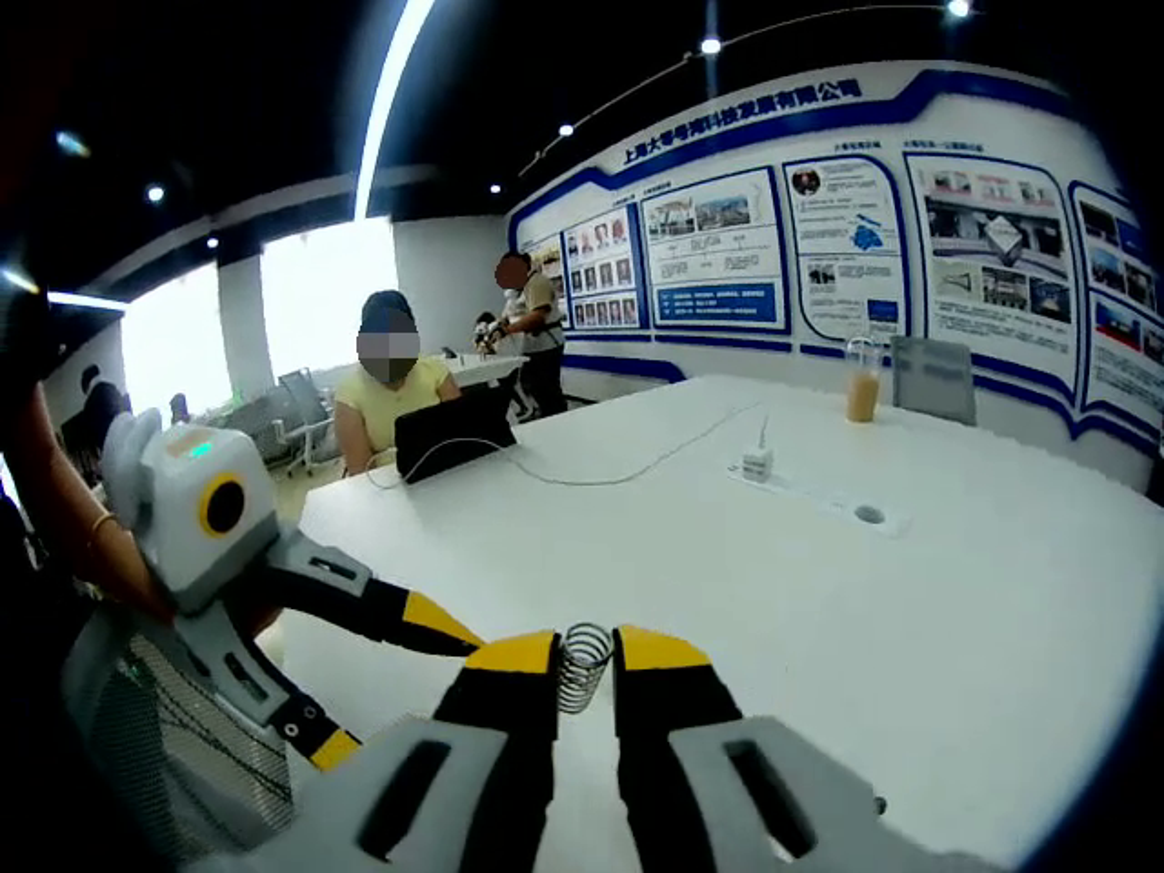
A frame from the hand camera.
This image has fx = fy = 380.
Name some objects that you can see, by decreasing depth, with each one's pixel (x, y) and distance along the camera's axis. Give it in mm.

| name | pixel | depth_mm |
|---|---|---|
| black laptop | [444, 435] | 622 |
| white power adapter | [755, 464] | 467 |

